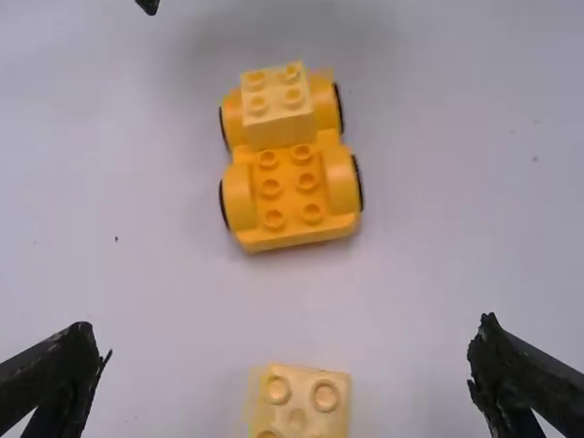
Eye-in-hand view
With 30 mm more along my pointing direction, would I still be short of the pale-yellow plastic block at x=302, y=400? no
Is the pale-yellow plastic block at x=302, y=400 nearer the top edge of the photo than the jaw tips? no
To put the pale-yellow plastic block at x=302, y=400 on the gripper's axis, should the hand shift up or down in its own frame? down
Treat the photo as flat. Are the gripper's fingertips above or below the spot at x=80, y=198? below
